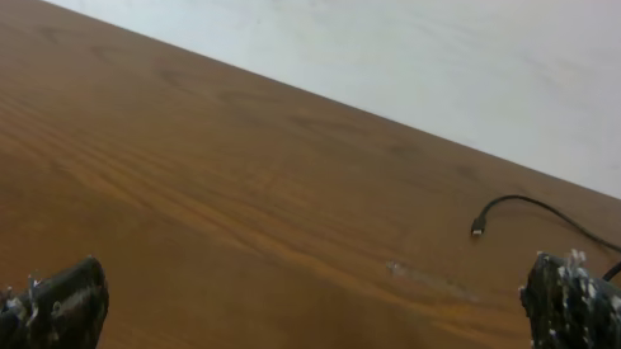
How far must you still advance to be level with the wooden side board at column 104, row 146?

about 296 millimetres

Exercise: find the lateral displacement from the fingertips to the wooden side board.

206 millimetres to the left

